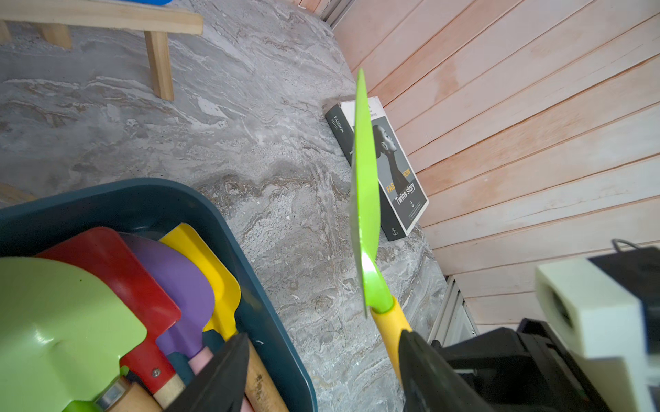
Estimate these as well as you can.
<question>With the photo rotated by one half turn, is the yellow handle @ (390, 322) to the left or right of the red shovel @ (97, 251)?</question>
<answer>left</answer>
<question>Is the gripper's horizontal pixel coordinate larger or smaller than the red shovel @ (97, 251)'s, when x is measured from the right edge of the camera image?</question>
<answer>smaller</answer>
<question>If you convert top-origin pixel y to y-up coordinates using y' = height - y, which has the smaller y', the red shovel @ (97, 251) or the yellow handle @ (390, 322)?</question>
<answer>the yellow handle</answer>
